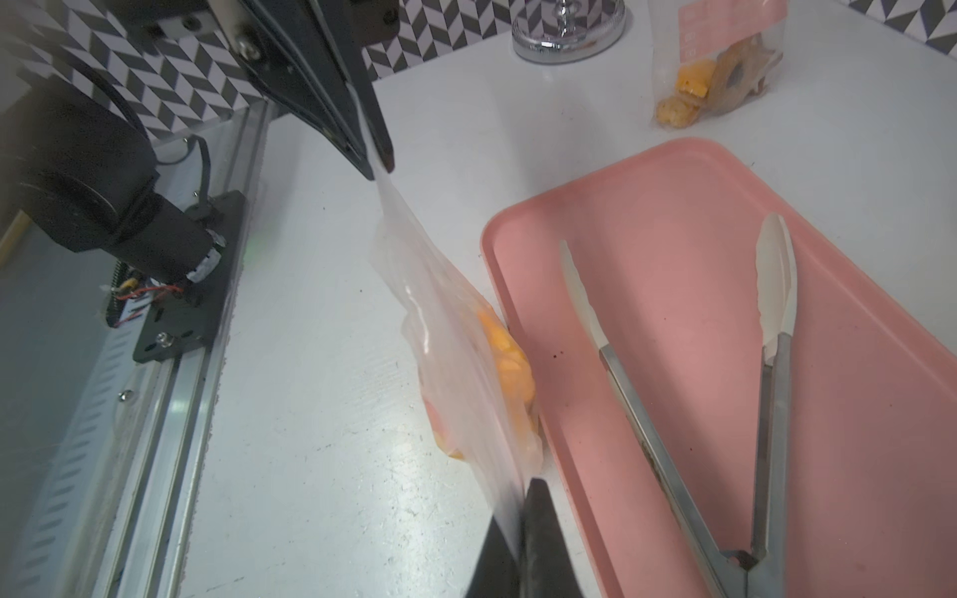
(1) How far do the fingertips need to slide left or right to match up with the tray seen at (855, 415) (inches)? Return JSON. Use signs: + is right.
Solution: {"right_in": 7.6}
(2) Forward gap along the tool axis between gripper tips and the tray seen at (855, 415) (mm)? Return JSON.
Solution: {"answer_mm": 82}
